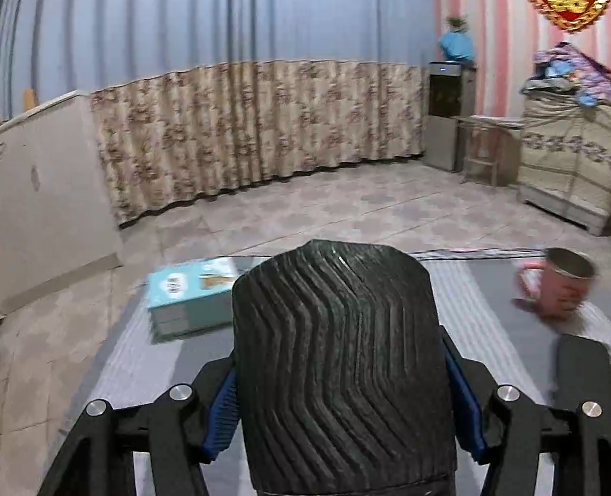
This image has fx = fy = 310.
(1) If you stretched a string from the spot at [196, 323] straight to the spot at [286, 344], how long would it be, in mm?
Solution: 280 mm
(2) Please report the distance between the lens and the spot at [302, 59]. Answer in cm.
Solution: 206.7 cm
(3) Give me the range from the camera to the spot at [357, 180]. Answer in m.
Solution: 2.384 m
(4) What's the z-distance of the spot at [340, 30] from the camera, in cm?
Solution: 206.3 cm
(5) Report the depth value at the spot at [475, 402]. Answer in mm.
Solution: 64 mm
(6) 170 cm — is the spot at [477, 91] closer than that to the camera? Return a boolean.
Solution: false
